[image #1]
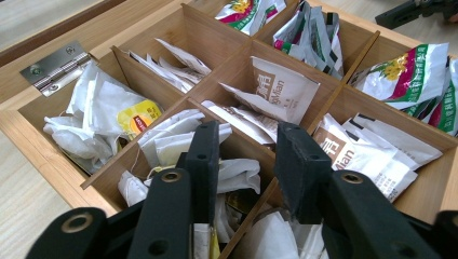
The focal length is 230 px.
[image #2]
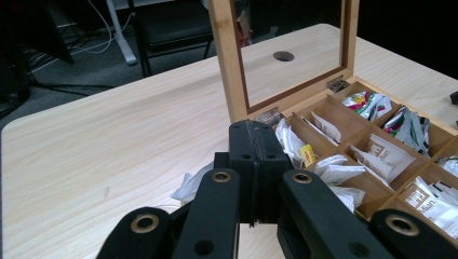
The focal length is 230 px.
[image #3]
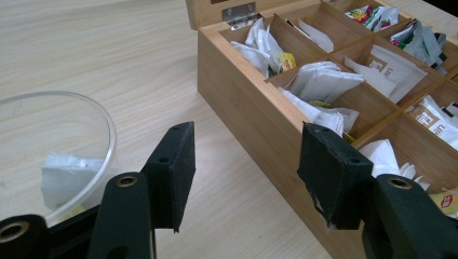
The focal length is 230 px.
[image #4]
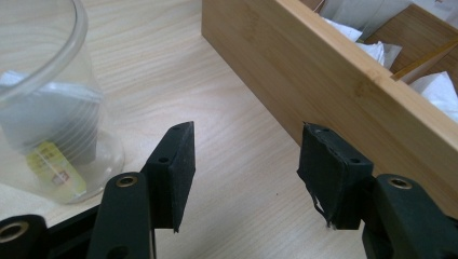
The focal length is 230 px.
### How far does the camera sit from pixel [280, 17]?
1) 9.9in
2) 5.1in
2

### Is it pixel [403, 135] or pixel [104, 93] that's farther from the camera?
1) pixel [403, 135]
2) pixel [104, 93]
2

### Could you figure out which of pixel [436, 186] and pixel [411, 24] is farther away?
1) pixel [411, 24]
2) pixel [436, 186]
1

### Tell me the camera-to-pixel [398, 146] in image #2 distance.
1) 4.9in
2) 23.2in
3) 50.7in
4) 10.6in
4

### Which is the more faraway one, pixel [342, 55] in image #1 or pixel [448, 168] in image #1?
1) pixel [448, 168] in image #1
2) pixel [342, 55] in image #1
2

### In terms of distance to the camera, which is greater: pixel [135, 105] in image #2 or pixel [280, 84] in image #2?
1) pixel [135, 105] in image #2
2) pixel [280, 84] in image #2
1

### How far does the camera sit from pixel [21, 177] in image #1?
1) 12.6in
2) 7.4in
2

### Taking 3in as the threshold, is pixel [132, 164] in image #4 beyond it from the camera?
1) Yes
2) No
1

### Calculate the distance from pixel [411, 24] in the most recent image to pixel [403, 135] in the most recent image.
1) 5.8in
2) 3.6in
2

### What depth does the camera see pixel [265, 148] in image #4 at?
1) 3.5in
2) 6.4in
2

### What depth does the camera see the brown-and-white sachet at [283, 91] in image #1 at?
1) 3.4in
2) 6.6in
2

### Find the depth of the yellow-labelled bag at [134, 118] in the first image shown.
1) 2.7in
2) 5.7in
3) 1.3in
2

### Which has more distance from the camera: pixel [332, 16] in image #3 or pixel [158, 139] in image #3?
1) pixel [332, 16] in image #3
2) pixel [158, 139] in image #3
1

